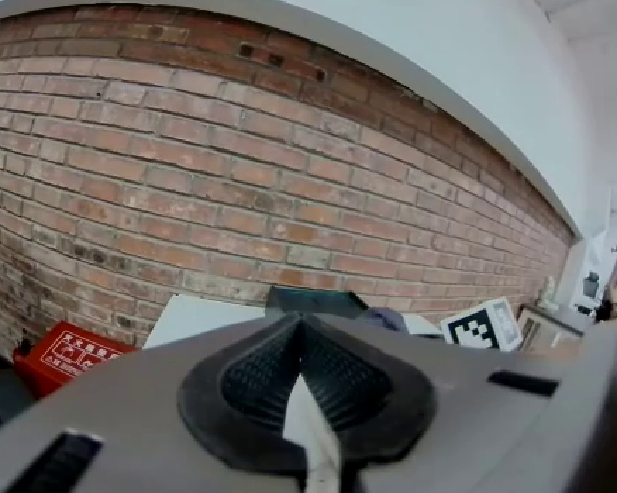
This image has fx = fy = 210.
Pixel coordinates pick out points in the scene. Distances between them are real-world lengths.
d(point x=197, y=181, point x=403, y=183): 562 mm
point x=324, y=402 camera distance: 100 mm
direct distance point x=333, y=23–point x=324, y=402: 556 mm
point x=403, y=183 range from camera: 584 mm
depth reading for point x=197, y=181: 436 mm
